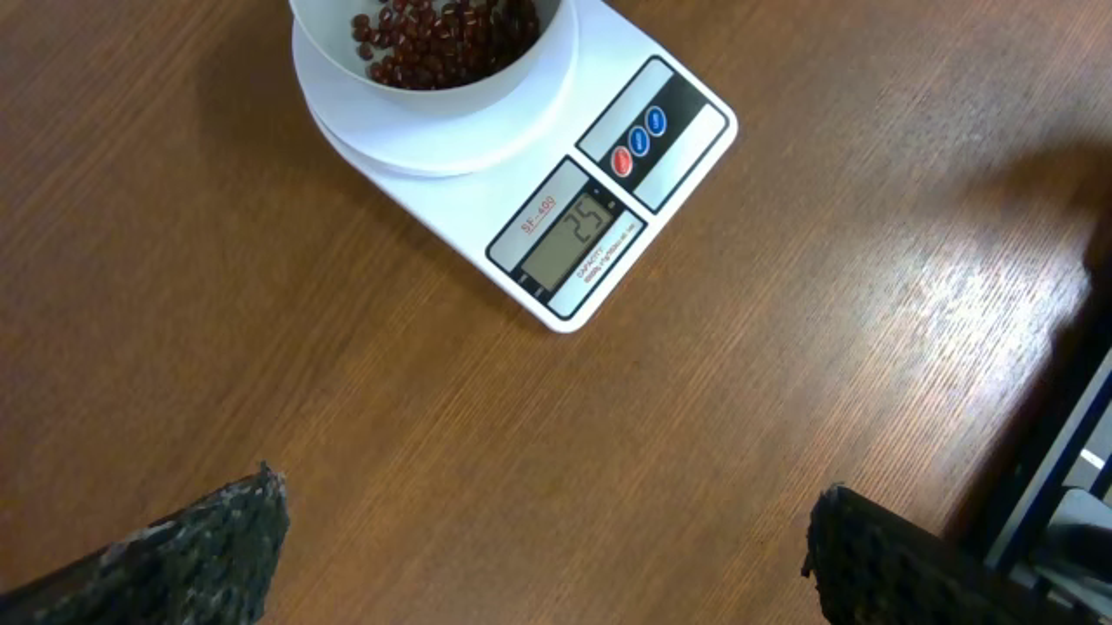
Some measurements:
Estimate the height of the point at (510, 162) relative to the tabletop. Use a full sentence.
Measured up from the tabletop, the point at (510, 162) is at 2.4 centimeters.
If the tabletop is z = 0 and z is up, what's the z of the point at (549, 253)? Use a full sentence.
Relative to the tabletop, the height of the point at (549, 253) is 1.9 centimeters.
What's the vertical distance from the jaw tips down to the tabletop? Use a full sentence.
The fingertips are 20.3 centimeters off the tabletop.
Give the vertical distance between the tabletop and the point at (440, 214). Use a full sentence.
Relative to the tabletop, the height of the point at (440, 214) is 2.4 centimeters.
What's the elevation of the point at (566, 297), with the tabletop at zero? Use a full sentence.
The point at (566, 297) is 1.7 centimeters above the tabletop.
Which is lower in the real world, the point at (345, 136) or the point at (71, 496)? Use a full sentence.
Of the point at (345, 136) and the point at (71, 496), the point at (71, 496) is lower.
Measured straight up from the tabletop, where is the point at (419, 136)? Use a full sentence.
The point at (419, 136) is 4.0 centimeters above the tabletop.
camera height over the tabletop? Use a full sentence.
The camera is 30.2 centimeters above the tabletop.
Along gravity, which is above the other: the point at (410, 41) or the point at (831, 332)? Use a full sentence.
Of the point at (410, 41) and the point at (831, 332), the point at (410, 41) is higher.
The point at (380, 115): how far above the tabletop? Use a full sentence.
Relative to the tabletop, the height of the point at (380, 115) is 4.2 centimeters.
